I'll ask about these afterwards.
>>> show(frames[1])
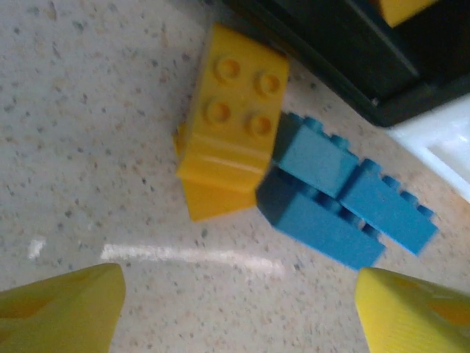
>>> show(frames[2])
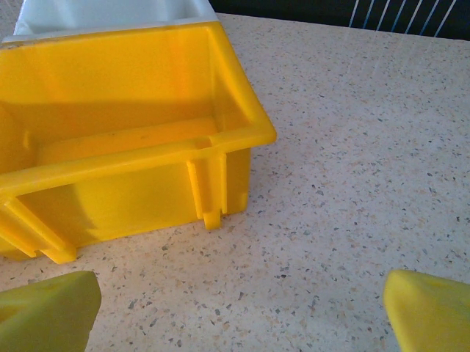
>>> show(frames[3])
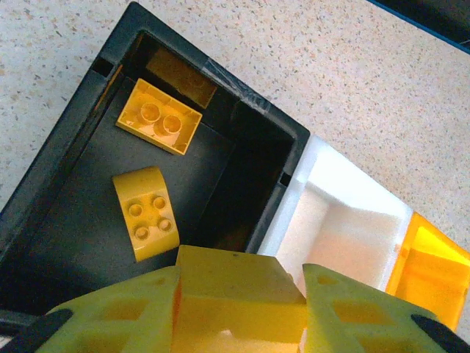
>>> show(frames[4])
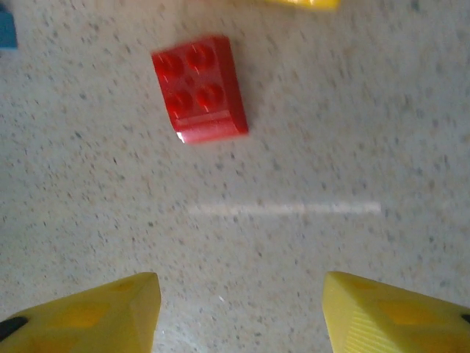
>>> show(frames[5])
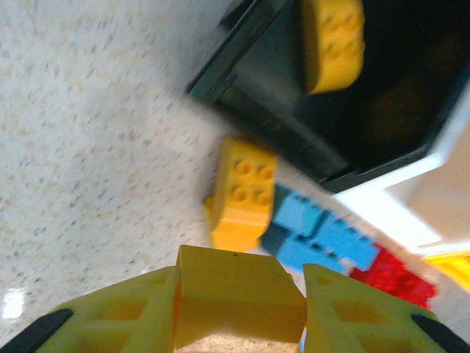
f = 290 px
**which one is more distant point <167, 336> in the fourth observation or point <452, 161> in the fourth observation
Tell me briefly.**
My answer is point <167, 336> in the fourth observation.

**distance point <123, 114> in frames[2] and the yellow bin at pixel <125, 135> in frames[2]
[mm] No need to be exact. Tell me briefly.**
Roughly 18 mm in a straight line.

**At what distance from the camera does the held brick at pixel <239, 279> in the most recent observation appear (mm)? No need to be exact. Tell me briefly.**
Its depth is about 85 mm.

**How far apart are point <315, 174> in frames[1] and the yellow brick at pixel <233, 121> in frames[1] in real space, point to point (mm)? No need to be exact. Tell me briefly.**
Around 42 mm.

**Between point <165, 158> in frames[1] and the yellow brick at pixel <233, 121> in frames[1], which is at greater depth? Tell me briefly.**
It's point <165, 158> in frames[1].

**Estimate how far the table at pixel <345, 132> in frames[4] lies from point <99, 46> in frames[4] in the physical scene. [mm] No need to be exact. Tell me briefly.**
Close to 137 mm.

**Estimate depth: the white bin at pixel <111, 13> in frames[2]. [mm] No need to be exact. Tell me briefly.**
Maybe 278 mm.

